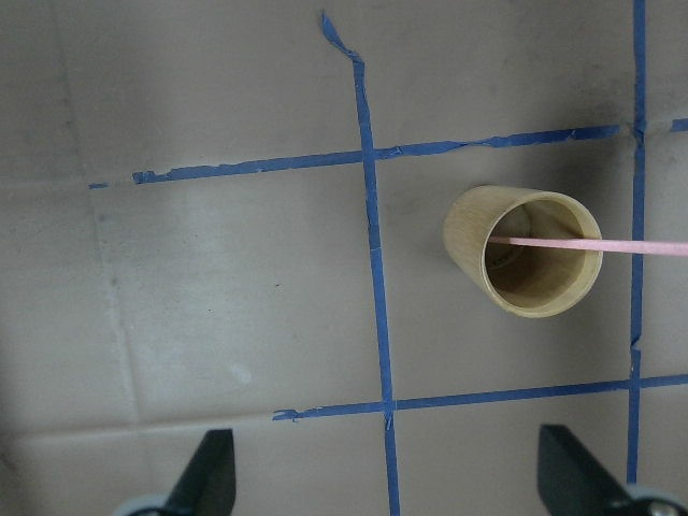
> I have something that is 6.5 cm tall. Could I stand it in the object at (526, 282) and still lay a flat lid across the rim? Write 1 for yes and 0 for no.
1
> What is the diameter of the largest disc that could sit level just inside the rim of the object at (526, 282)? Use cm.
7.5 cm
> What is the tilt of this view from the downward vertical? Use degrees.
12°
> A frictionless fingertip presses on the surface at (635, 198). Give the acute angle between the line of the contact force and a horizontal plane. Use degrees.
90°
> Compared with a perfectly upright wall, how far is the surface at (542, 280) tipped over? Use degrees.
1°
